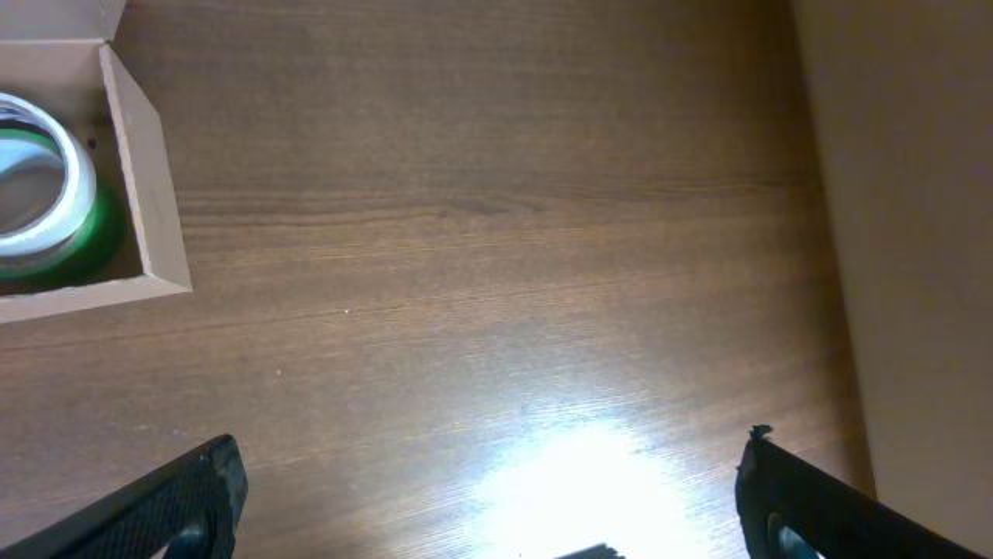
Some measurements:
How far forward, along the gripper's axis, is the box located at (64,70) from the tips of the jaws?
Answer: 0.249 m
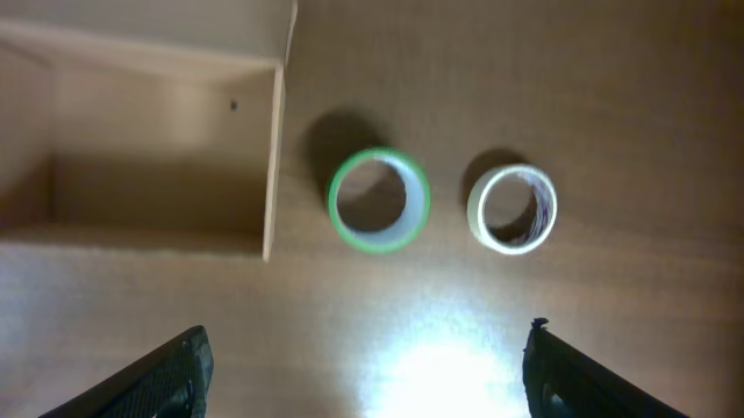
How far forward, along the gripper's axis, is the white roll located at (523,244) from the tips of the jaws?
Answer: 0.276 m
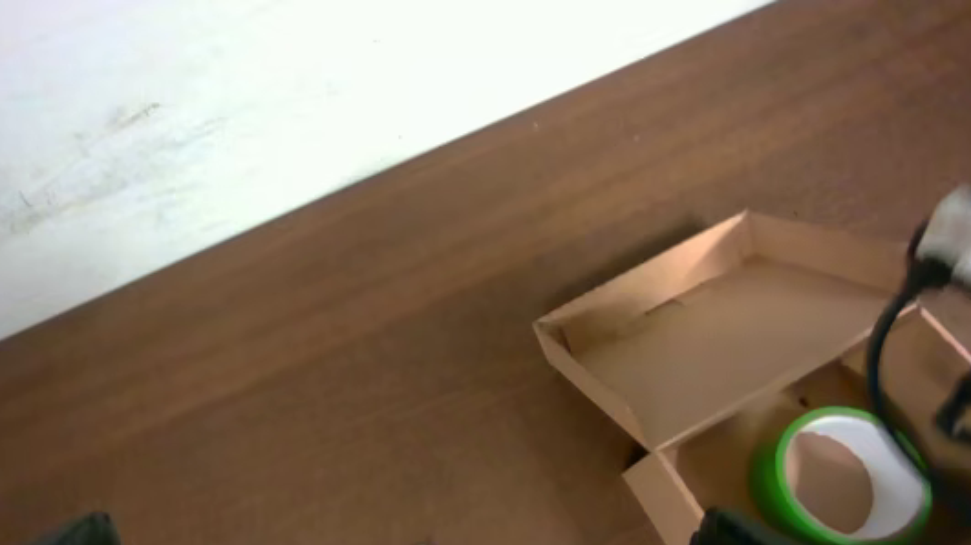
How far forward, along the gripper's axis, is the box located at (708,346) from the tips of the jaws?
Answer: 0.290 m
